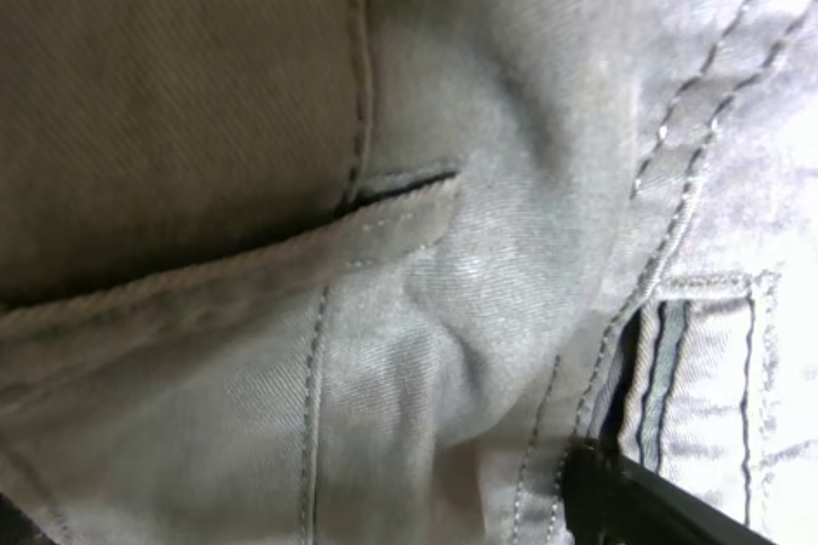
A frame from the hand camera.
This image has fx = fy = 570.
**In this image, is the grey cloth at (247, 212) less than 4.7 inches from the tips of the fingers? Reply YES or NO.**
YES.

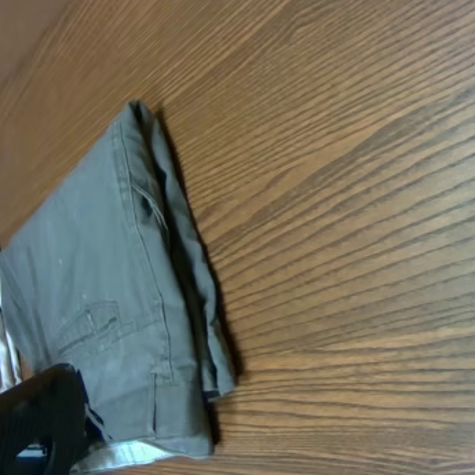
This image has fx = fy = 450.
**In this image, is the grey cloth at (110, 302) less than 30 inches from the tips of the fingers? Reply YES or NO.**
YES.

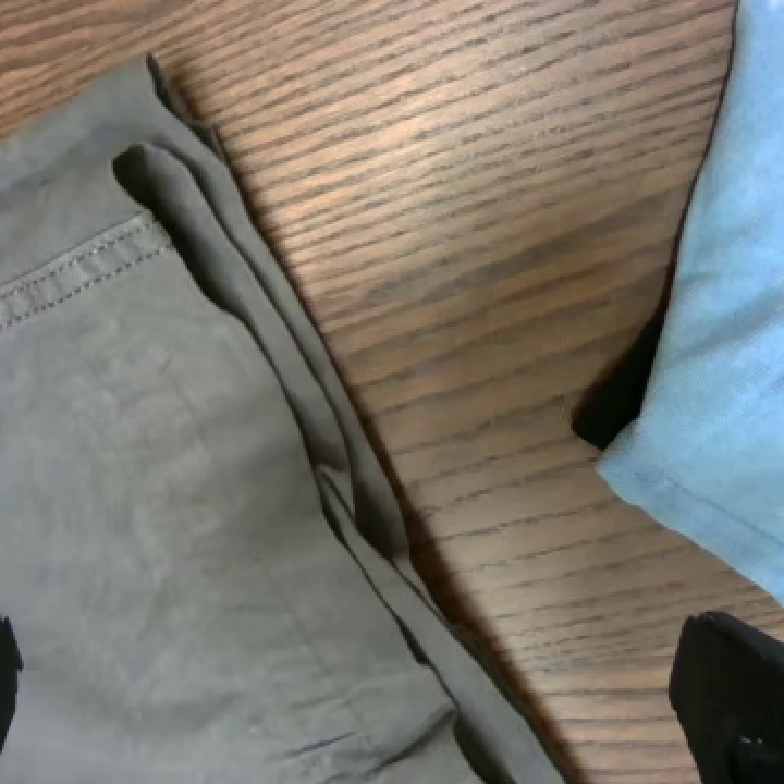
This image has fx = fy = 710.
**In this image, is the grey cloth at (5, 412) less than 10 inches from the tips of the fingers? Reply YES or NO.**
YES.

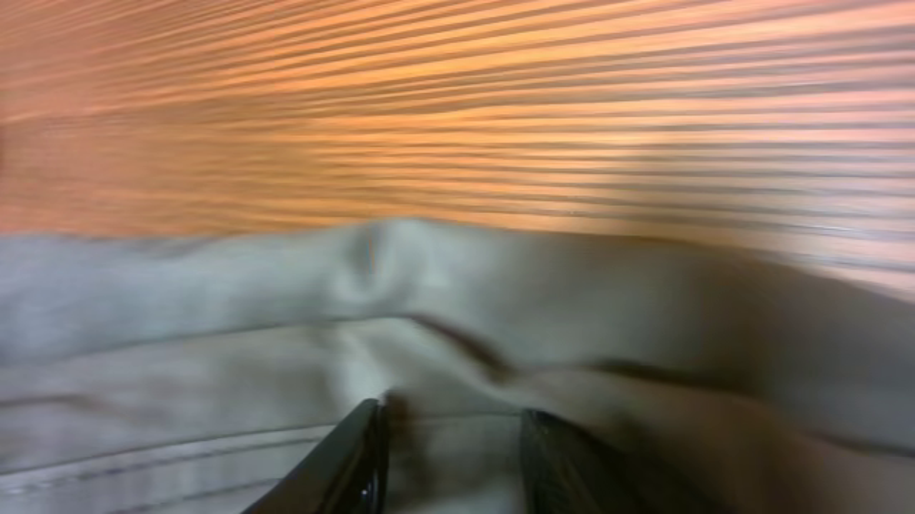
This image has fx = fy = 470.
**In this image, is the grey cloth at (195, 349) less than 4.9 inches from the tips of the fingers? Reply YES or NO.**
YES.

